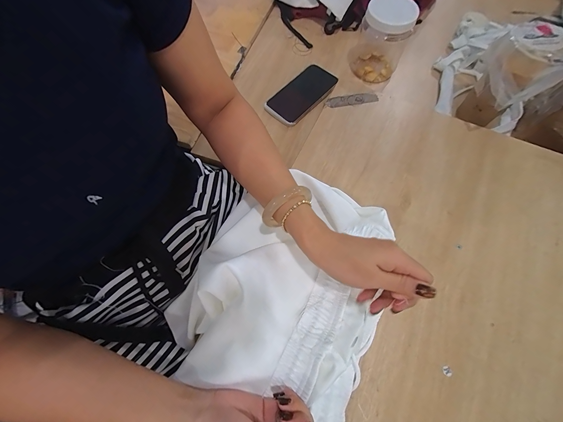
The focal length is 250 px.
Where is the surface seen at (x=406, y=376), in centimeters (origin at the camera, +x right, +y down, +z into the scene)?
(15.6, 20.6, 31.3)

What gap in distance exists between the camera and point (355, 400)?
0.991ft

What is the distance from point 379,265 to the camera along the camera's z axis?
0.25 metres

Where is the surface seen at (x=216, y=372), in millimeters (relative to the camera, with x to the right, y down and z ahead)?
(-75, 186, 290)

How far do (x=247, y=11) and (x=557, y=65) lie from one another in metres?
0.62

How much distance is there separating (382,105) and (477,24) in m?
0.40

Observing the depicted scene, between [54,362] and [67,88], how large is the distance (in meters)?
0.30

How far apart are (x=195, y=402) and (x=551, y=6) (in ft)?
3.83

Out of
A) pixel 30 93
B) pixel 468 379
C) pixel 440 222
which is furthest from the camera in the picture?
pixel 440 222

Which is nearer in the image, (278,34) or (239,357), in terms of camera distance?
(239,357)

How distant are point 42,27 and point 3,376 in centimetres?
34.5

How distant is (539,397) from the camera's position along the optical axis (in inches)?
11.95

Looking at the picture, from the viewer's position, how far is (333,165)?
1.397 ft

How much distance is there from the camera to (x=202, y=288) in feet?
0.95

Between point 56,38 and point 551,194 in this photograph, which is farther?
point 551,194

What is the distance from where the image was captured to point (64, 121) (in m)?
0.30

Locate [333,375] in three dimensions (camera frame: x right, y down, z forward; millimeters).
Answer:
(59, 186, 284)

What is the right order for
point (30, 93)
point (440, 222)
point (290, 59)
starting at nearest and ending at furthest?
point (30, 93), point (440, 222), point (290, 59)

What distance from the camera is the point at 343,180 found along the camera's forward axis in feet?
1.37

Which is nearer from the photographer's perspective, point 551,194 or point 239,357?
point 239,357

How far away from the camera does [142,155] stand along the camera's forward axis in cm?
33.4

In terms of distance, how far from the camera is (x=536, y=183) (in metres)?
0.40

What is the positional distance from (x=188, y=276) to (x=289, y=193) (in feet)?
0.64
